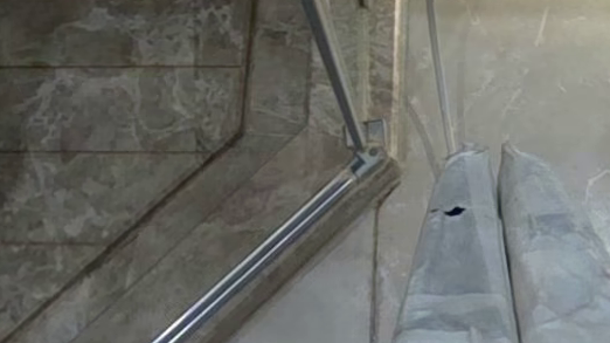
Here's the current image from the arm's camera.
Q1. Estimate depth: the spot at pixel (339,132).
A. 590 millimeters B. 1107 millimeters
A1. A.

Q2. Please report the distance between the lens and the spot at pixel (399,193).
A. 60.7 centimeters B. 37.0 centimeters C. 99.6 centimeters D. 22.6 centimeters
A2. A.

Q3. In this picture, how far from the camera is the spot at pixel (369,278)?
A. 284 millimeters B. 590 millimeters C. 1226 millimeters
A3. B.

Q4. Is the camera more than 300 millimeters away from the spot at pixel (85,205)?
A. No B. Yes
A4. B.

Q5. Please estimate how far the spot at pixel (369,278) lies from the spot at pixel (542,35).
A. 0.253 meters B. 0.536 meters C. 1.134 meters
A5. A.

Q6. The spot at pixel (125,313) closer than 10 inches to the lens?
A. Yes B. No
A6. B.

